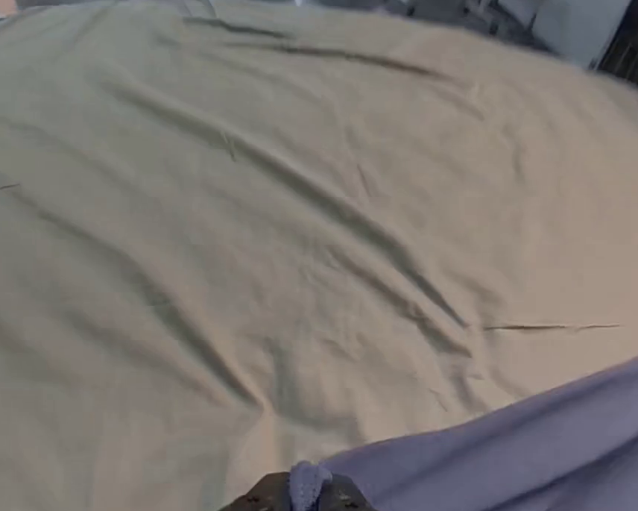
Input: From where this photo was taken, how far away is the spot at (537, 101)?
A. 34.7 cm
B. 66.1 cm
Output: B
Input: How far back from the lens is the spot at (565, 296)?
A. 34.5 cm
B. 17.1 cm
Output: A
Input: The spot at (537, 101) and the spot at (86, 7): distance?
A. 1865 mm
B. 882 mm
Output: B
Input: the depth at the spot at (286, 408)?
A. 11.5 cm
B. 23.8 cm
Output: B
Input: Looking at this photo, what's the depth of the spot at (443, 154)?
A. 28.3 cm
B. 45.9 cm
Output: B
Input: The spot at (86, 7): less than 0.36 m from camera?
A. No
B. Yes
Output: A
